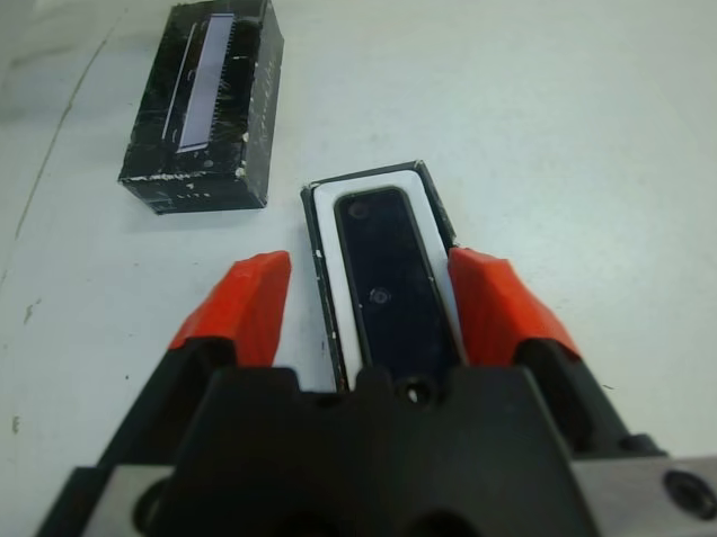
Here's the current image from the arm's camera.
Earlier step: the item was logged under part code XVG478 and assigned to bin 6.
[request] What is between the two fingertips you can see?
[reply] A dark rectangular object with a white rim on its top is between your two orange fingertips.
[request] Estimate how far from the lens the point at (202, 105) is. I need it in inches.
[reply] 5.9 inches
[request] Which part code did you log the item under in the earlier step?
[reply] Part code XVG478
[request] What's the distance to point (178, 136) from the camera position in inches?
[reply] 5.7 inches
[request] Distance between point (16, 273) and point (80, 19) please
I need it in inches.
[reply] 7.3 inches
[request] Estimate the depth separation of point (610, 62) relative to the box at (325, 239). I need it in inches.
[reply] 1.7 inches
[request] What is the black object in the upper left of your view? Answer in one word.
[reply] Box
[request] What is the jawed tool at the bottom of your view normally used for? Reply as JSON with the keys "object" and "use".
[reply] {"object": "gripper", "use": "grasping and holding objects"}
